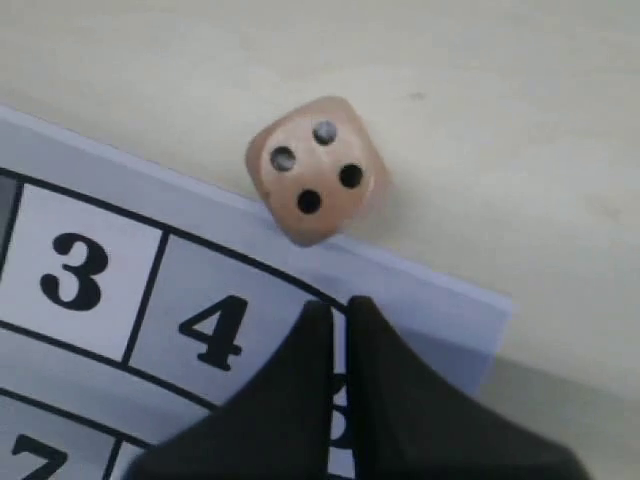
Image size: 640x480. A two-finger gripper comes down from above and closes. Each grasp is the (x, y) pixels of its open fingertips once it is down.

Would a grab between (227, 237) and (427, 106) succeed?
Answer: Yes

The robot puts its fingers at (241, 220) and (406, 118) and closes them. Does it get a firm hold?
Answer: Yes

